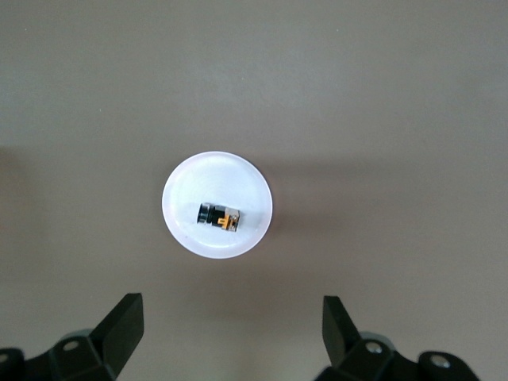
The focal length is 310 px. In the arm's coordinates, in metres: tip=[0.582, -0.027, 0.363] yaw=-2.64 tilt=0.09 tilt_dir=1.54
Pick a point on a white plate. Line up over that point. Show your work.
White plate: pixel (223, 178)
Going straight down, the gripper lands at: (257, 186)
Offset right in the image ≈ -0.056 m
Offset up in the image ≈ 0.012 m
Image right, in the arm's axes = (cos(yaw), sin(yaw)) = (cos(-2.64), sin(-2.64)) = (-0.877, -0.481)
Image up, in the arm's axes = (-sin(yaw), cos(yaw)) = (0.481, -0.877)
Move = offset right × image right + offset up × image up = -0.056 × (-0.877, -0.481) + 0.012 × (0.481, -0.877) = (0.055, 0.016) m
New position = tip + move = (0.582, -0.027) + (0.055, 0.016) = (0.637, -0.011) m
Length of the move = √(0.055² + 0.016²) = 0.057 m
Lined up to begin with (within 0.02 m)? 0.057 ≥ 0.02, so no
